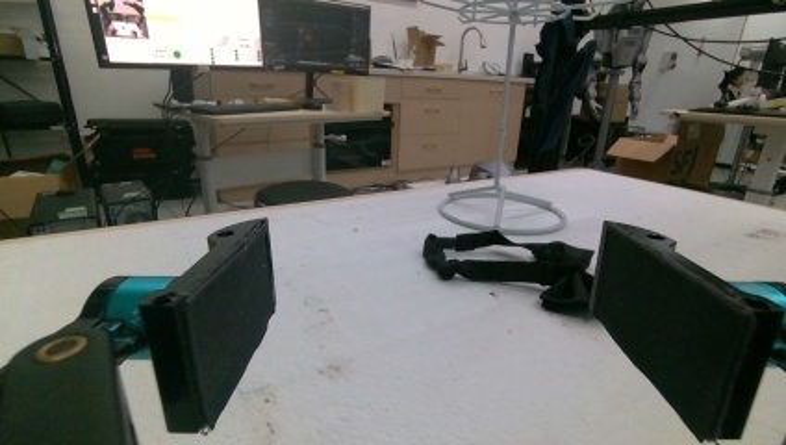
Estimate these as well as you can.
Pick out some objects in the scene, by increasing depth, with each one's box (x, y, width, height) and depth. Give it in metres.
black fabric strap: [423, 230, 170, 83], 0.277 m
black stool: [254, 180, 98, 28], 1.290 m
computer monitor: [85, 0, 178, 102], 1.435 m
black keyboard: [189, 102, 111, 13], 1.499 m
cardboard box: [0, 154, 80, 85], 1.749 m
computer monitor: [260, 0, 111, 74], 1.801 m
cardboard box: [608, 122, 117, 67], 2.036 m
wooden drawer cabinet: [195, 70, 111, 30], 2.233 m
wooden drawer cabinet: [211, 124, 99, 32], 2.367 m
wooden drawer cabinet: [400, 78, 63, 22], 2.796 m
wooden drawer cabinet: [400, 100, 62, 35], 2.894 m
cardboard box: [408, 26, 35, 41], 3.038 m
wooden drawer cabinet: [399, 134, 59, 37], 3.062 m
cardboard box: [580, 83, 48, 39], 3.457 m

